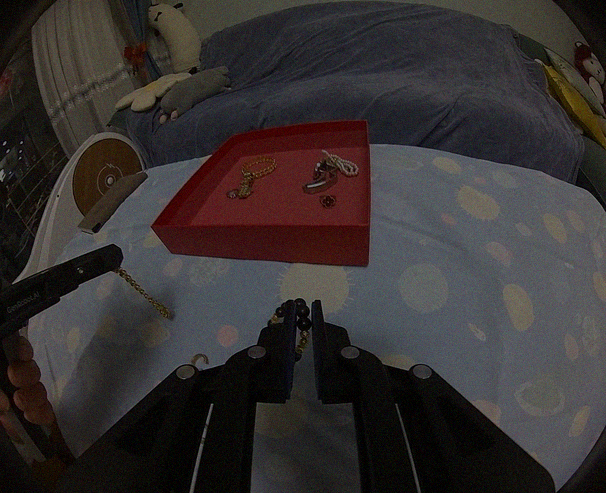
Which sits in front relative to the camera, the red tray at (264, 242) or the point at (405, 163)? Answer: the red tray at (264, 242)
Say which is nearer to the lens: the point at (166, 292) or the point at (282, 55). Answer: the point at (166, 292)
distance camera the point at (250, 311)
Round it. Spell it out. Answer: eight inches
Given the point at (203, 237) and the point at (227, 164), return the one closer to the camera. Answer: the point at (203, 237)
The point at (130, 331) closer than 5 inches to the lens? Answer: nope
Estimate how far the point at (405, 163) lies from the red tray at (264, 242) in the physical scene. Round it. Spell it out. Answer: nine inches
